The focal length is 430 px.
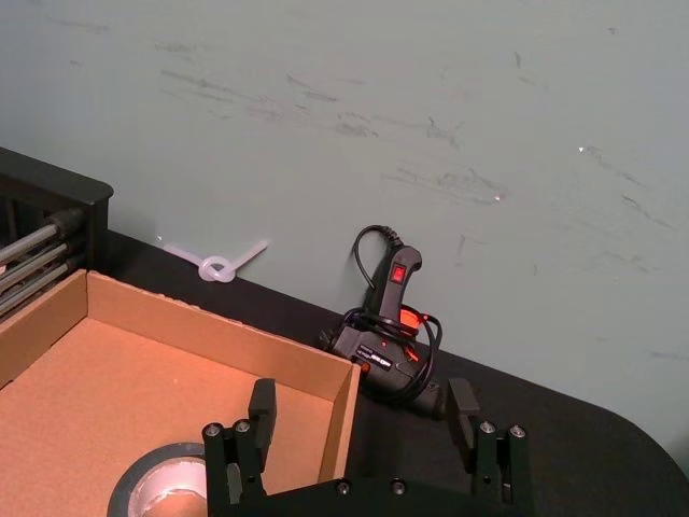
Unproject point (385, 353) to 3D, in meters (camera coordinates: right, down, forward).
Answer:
(0.028, 0.064, 0.303)

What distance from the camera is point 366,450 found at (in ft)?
0.909

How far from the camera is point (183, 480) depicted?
0.718ft

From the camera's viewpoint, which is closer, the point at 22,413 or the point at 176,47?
the point at 22,413

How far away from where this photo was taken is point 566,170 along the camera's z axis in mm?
291

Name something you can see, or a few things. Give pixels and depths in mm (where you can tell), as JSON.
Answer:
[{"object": "black glue gun", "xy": [389, 334], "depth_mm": 300}, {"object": "white zip tie", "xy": [215, 265]}]

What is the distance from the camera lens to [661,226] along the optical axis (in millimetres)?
297

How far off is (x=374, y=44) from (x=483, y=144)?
0.100m

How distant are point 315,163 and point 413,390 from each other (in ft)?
0.594

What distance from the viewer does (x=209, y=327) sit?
289mm

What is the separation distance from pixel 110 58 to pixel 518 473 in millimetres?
376

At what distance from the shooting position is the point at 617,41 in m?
0.253

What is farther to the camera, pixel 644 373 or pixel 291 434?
pixel 644 373

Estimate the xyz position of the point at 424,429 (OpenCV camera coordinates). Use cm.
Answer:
(5.6, 11.9, 30.5)

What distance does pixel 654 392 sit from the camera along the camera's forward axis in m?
0.364

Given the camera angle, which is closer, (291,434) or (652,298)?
(291,434)

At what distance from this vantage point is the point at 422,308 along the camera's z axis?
36.5 cm

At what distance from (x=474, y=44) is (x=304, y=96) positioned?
0.390ft
